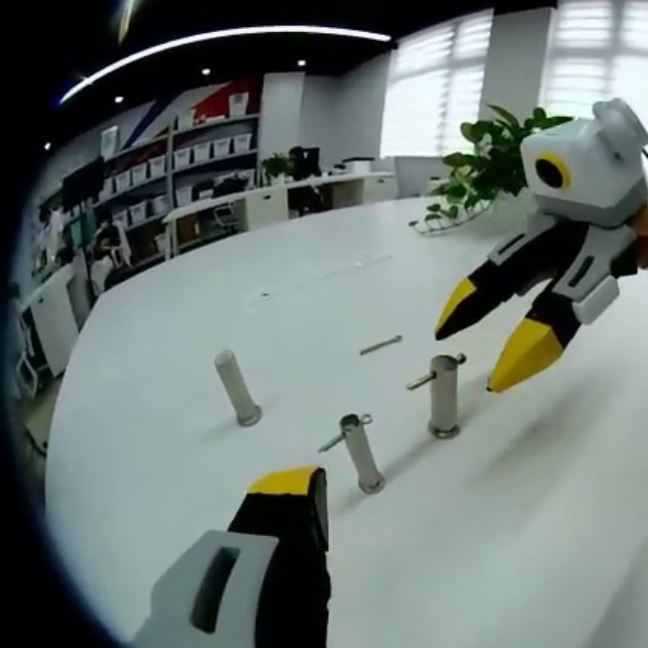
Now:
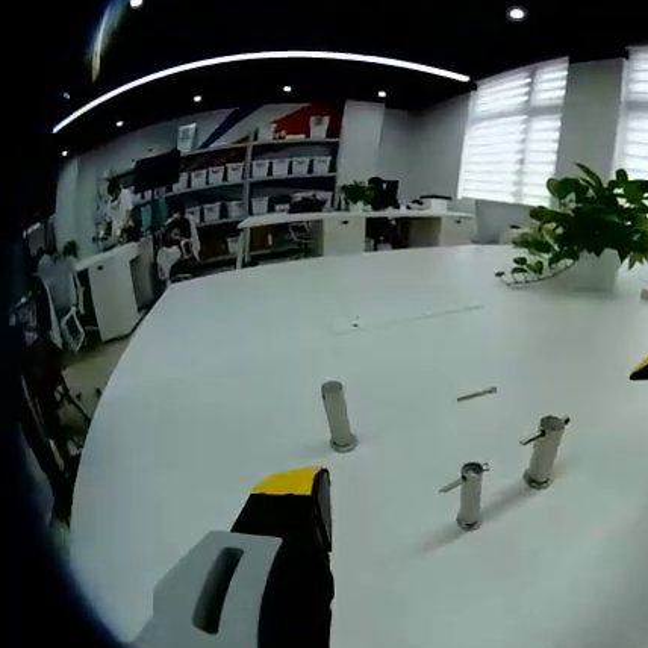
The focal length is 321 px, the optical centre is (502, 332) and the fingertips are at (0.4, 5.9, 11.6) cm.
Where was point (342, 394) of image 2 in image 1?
[237, 364]
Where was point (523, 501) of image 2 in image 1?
[430, 454]
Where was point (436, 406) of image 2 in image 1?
[339, 363]
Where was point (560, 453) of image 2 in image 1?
[462, 395]
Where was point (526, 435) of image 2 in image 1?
[415, 379]
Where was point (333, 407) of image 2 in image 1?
[230, 380]
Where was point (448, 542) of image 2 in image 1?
[350, 509]
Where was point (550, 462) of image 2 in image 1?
[452, 407]
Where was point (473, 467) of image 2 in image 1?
[350, 419]
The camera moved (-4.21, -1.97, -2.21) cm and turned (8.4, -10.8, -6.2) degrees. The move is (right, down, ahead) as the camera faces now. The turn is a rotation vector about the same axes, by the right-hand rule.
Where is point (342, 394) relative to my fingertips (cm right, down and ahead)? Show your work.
Same point in image 1: (237, 364)
Lens distortion: too large to triangulate
Estimated depth ≈ 24.1 cm
Right of the camera ≈ -13.3 cm
Down from the camera ≈ 5.1 cm
Offset = (right, down, depth) − fingertips = (-13.3, 5.1, 24.1) − (0.4, 5.9, 11.6) = (-13.7, -0.8, 12.5) cm
Between the fingers? no
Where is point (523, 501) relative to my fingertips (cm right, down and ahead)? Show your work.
Same point in image 1: (430, 454)
Lens distortion: too large to triangulate
Estimated depth ≈ 23.6 cm
Right of the camera ≈ 1.7 cm
Down from the camera ≈ 13.8 cm
Offset = (right, down, depth) − fingertips = (1.7, 13.8, 23.6) − (0.4, 5.9, 11.6) = (1.3, 7.9, 12.0) cm
Between the fingers? no
